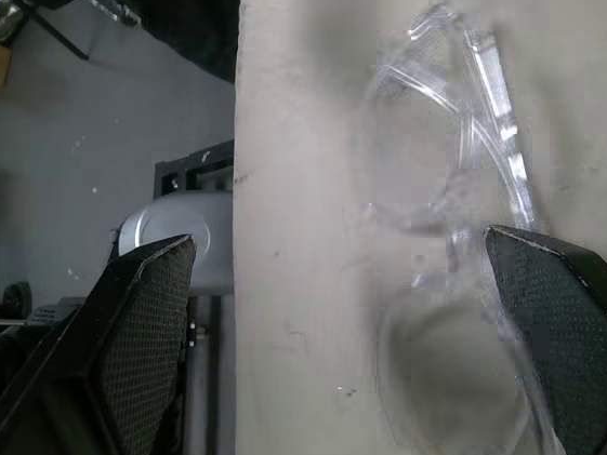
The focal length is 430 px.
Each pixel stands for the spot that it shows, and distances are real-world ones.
how far between pixel column 241, row 425 and pixel column 331, row 353
4 cm
Report the point-to-point distance between pixel column 340, row 97 and pixel column 374, row 93.
1 cm
What is the distance between the camera and pixel column 123, row 244?
32 cm
Depth estimate for pixel column 331, row 353, please.
11 cm
Pixel column 129, row 363 is less than 9.9 cm from camera, true? Answer yes or no.
Yes
Find the depth of pixel column 604, row 284.
7 cm
For this image, determine the depth of pixel column 340, row 97.
13 cm
